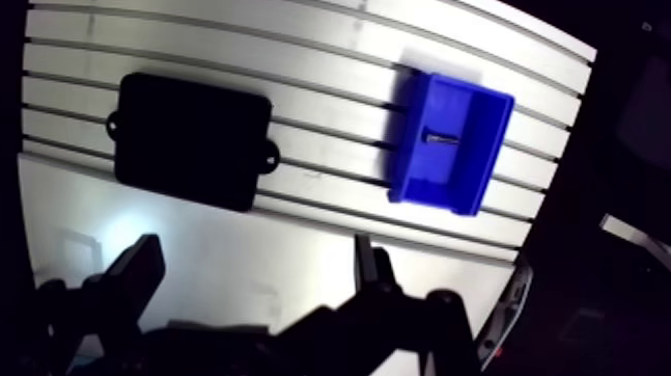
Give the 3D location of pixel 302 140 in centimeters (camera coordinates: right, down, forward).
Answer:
(-4.1, -5.9, 49.4)

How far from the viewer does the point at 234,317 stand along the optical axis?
59.0 cm

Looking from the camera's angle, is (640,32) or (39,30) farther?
(640,32)

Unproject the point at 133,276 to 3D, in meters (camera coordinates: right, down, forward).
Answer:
(-0.079, 0.034, 0.139)

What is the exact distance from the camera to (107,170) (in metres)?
0.501

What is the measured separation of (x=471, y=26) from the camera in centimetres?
44.0

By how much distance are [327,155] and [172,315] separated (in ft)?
1.203

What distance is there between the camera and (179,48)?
441mm

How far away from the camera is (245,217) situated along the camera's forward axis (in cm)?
52.2

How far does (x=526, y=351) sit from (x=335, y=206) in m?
2.078

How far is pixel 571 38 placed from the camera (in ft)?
1.451

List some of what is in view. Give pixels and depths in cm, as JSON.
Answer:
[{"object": "blue bin", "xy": [445, 194], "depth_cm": 50.6}, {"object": "bolt", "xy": [440, 138], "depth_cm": 48.5}]

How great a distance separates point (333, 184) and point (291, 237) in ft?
0.304

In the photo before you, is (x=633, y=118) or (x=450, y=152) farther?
(x=633, y=118)

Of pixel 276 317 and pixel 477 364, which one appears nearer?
pixel 477 364

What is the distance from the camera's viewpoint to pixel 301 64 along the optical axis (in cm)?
45.6

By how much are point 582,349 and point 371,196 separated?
240.8 centimetres

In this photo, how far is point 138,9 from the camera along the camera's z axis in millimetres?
416
